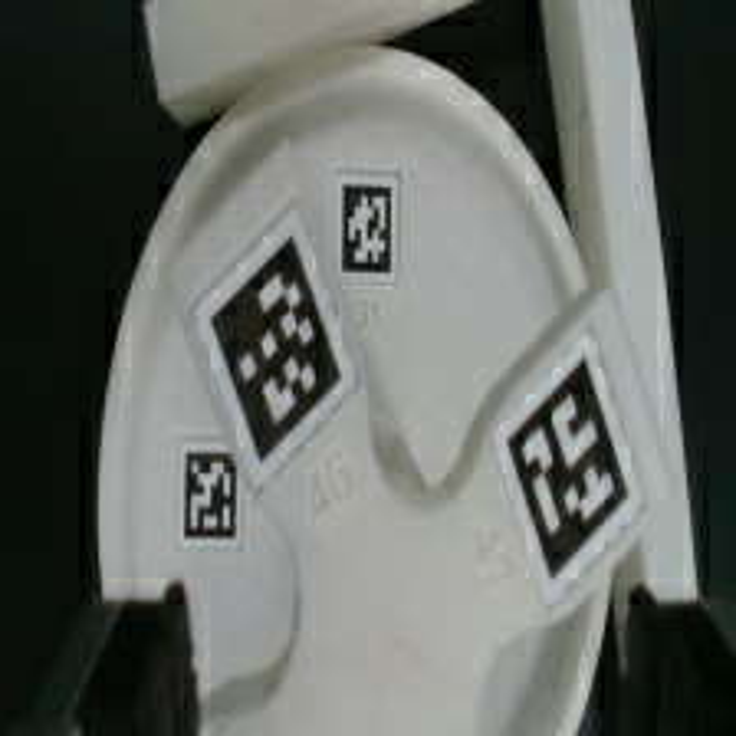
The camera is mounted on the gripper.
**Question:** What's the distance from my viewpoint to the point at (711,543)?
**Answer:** 22.9 cm.

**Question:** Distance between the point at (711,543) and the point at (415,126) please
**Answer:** 16.5 cm.

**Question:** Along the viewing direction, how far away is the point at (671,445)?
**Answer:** 19.8 cm.

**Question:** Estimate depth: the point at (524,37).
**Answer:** 21.8 cm.

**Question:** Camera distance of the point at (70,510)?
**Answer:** 21.3 cm.

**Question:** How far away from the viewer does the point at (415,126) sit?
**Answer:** 21.3 cm.

